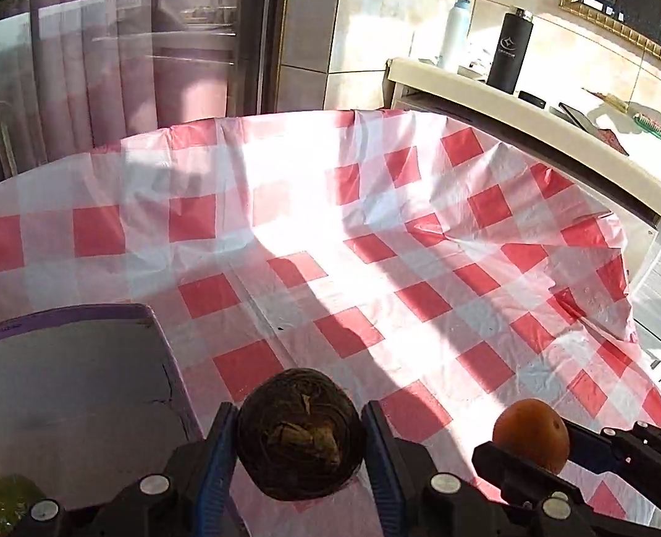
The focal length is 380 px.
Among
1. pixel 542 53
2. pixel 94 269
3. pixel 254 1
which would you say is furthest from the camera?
pixel 542 53

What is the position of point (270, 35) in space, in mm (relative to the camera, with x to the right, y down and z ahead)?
(-97, -420, 584)

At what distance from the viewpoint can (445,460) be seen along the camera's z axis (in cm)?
29.3

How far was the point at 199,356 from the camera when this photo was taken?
1.116ft

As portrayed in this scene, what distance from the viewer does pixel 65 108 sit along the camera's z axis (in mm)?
476

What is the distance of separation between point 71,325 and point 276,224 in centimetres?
30.9

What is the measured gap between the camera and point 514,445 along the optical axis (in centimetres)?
13.5

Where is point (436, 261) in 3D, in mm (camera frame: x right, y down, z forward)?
(149, -13, 525)

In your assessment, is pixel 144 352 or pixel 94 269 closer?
pixel 144 352

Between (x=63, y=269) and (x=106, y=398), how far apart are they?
0.495ft

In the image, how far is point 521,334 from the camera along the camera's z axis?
1.439 feet

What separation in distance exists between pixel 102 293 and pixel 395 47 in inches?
29.17

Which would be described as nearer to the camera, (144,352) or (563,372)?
(144,352)

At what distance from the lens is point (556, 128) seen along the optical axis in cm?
59.4

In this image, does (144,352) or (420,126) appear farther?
(420,126)

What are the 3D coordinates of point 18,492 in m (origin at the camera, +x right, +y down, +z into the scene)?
(-0.220, 0.150, 0.164)

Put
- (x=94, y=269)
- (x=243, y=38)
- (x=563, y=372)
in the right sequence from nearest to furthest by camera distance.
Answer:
(x=94, y=269) → (x=563, y=372) → (x=243, y=38)

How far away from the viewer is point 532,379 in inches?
15.12

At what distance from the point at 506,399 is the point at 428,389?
3.65 inches

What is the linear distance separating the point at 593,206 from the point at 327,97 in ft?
1.508

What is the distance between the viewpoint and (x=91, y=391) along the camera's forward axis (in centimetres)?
25.3

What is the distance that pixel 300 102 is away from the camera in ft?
2.120

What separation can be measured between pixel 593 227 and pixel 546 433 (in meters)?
0.420
